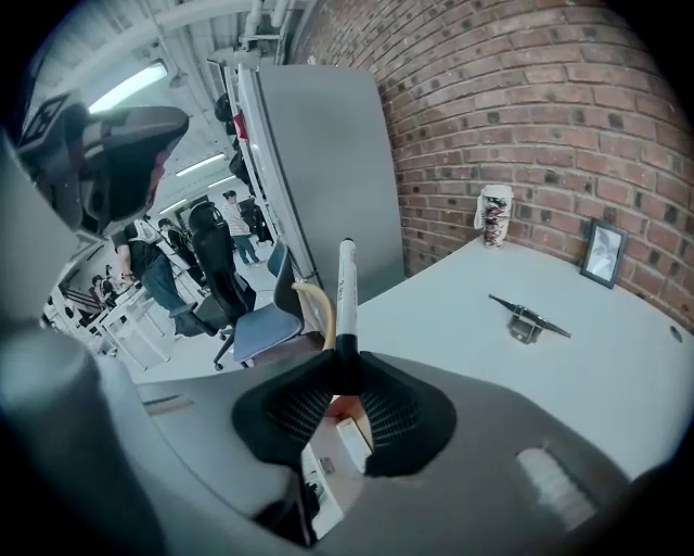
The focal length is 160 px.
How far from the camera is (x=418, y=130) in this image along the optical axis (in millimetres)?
508

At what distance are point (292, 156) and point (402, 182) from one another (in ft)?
1.737

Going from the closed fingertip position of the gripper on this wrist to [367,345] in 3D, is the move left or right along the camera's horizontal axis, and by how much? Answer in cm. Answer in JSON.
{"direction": "right", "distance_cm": 4.3}

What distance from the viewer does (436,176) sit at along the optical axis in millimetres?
554

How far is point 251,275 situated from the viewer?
256.2 cm

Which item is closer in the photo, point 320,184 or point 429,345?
point 429,345

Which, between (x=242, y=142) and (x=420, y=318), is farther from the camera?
(x=242, y=142)

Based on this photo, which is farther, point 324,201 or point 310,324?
point 310,324

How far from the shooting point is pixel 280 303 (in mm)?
601

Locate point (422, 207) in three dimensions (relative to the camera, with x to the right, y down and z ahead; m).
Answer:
(0.357, -0.300, 0.694)

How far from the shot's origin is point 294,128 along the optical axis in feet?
1.396

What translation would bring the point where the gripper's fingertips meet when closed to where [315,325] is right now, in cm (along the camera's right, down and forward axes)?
(-13.1, 18.5, 60.5)

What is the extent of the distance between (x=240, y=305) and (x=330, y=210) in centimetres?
91.1

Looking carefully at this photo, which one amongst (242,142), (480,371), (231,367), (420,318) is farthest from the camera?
(231,367)

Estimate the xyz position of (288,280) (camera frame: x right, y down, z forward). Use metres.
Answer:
(-0.222, 0.032, 0.622)

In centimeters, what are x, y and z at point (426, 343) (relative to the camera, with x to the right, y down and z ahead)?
(12.9, 11.3, 23.3)

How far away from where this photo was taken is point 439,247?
69.9cm

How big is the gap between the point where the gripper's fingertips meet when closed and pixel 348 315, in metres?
0.026

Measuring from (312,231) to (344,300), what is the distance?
1.677 feet

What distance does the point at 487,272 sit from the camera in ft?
1.073

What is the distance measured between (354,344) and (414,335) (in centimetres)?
18.9

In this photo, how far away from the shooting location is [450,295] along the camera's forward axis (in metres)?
0.303

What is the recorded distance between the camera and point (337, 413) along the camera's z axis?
37.7 cm

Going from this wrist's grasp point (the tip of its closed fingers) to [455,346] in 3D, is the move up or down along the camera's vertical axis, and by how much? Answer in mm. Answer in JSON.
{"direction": "down", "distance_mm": 62}

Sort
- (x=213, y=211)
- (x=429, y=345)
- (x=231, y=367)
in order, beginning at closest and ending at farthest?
(x=429, y=345), (x=213, y=211), (x=231, y=367)

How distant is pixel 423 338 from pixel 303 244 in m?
0.493

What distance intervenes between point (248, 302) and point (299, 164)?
1.005 metres
